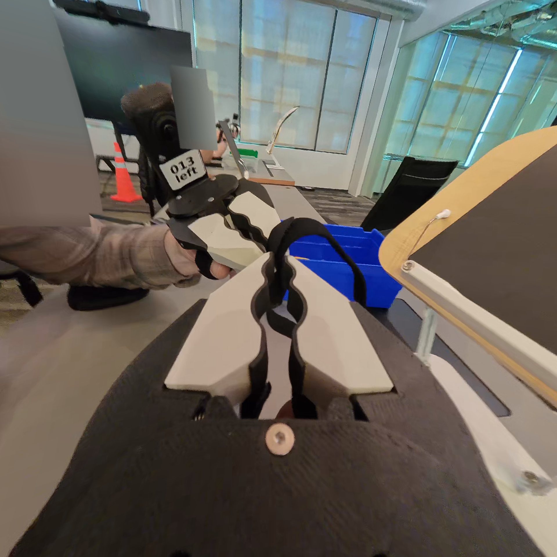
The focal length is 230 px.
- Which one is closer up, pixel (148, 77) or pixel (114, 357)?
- pixel (114, 357)
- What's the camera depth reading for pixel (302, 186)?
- 498 centimeters
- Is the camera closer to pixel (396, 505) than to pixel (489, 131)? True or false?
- true
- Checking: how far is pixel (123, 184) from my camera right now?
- 312 centimeters
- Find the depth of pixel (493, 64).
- 434 centimeters
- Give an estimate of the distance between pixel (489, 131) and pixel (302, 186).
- 390 centimeters
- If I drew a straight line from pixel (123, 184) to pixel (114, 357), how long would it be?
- 363 centimeters
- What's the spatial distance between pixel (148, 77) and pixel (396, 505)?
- 399 centimeters
